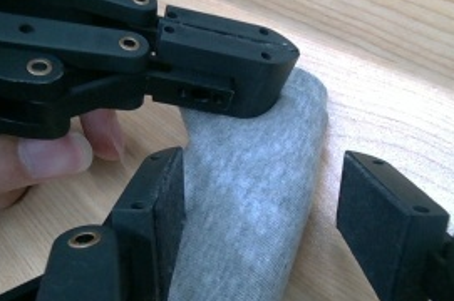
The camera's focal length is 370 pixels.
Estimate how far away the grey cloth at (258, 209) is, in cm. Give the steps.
True size ~ 3.5 cm
Endpoints: (187, 202), (307, 215)
Size in the image = sqrt((307 - 187)**2 + (215 - 202)**2) = 121 px
Distance = focal length * true size / size in the image = 370 * 3.5 / 121 = 10.7 cm
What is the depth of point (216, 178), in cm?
10.4
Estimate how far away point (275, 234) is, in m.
0.099
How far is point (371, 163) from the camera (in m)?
0.083
